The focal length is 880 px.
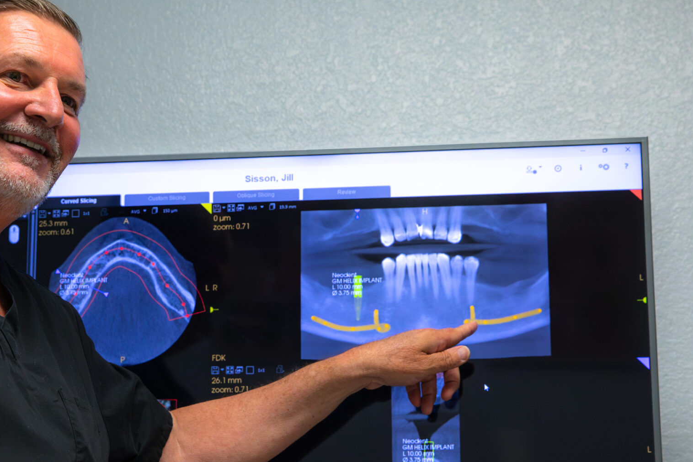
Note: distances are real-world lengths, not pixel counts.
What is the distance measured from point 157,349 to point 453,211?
0.65m

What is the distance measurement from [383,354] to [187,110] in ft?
2.69

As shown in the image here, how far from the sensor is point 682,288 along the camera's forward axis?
185 cm

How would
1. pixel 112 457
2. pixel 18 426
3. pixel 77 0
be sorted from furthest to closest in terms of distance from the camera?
pixel 77 0
pixel 112 457
pixel 18 426

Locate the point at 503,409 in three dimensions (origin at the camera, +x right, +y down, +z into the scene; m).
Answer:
(0.29, 0.33, 1.64)

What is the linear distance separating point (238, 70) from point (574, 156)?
0.79 m

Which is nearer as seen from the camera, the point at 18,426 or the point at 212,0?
the point at 18,426

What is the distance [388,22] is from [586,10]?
0.43 meters

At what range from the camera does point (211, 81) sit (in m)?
2.04

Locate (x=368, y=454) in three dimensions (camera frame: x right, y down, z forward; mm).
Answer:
(39, 419, 1653)

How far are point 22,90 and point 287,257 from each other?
0.61 m

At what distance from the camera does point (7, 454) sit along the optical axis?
114 cm

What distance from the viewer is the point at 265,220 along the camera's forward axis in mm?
1751

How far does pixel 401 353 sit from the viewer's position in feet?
5.10

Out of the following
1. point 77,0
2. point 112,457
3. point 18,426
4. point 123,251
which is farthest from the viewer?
point 77,0

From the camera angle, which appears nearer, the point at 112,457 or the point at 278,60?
the point at 112,457

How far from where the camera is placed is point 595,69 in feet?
6.38

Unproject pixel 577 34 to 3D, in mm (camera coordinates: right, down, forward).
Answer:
(502, -430, 1964)

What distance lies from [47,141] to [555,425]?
1.03 m

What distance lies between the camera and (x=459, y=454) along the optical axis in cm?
163

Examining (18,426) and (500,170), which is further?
(500,170)

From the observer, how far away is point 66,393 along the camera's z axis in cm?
133

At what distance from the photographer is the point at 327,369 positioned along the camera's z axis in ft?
5.13
